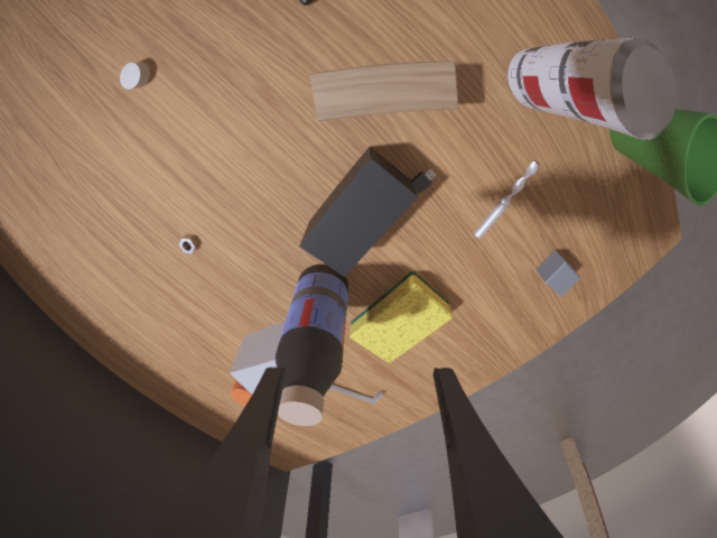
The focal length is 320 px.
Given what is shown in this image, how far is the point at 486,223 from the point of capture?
10.55 inches

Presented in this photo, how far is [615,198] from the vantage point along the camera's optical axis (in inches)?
9.95

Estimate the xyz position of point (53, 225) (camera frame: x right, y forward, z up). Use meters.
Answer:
(-0.399, 0.281, 0.056)

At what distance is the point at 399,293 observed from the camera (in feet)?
0.971

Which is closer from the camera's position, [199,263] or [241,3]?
[241,3]

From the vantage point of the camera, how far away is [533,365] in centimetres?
131.3

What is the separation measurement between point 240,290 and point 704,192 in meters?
0.450

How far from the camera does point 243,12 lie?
18.3 cm

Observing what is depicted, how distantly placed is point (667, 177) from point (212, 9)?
0.382m

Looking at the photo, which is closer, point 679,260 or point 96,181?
point 96,181

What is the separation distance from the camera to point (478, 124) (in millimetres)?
230

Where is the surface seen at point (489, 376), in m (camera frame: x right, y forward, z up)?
(0.175, 0.389, -0.143)

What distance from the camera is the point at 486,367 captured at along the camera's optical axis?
0.379 m

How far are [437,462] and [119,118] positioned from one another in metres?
2.298

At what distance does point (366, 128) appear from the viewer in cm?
23.6

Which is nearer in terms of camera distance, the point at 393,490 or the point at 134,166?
the point at 134,166

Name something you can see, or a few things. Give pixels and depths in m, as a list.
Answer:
- bottle [312, 343]: 0.215 m
- plug [422, 181]: 0.251 m
- can [598, 83]: 0.105 m
- block [357, 212]: 0.224 m
- sponge [400, 317]: 0.303 m

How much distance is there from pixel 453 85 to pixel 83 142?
0.354m
